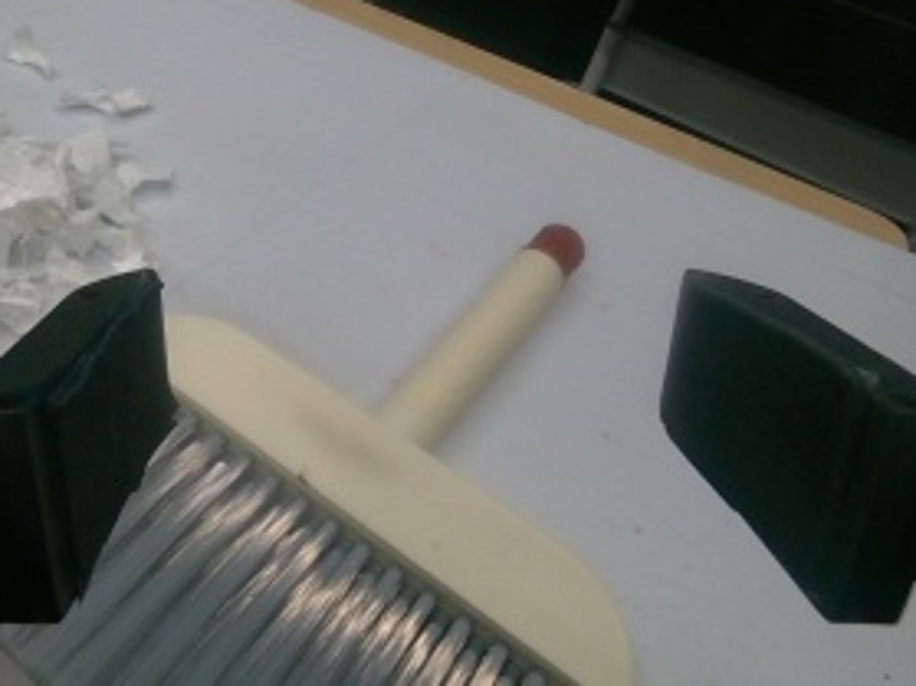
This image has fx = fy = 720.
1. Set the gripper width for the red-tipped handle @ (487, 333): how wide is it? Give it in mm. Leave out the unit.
22
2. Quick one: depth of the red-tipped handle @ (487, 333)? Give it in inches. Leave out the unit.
10.3
